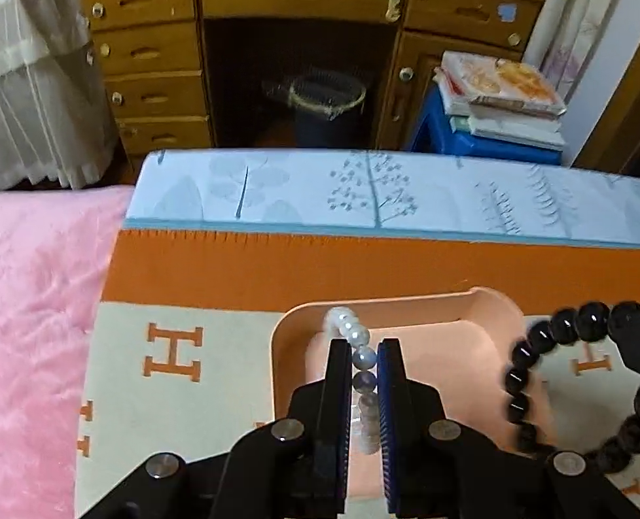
Operator: Depth of the point at (x=364, y=264) from the viewer (centimetres)? Format: JSON
Robot: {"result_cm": 33.8}
Operator: Looking at this photo, what's the depth of the point at (x=459, y=434) (centimetres)? Format: JSON
Robot: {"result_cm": 7.7}
Operator: What's the depth to the point at (x=127, y=422) (centimetres)? Format: JSON
Robot: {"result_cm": 25.6}
Operator: distance camera the point at (x=423, y=336)
Use centimetres. Format: JSON
Robot: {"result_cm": 29.9}
Operator: What's the distance from my viewpoint to the point at (x=189, y=469) (centimetres)? Format: JSON
Robot: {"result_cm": 7.6}
Operator: How much distance separates the camera from the point at (x=520, y=282) (centimetres)? Format: JSON
Robot: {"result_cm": 33.2}
Operator: Compute the norm of the vector from the point at (x=127, y=422) to the point at (x=459, y=434). Use centimetres. Format: JSON
Robot: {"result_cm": 26.2}
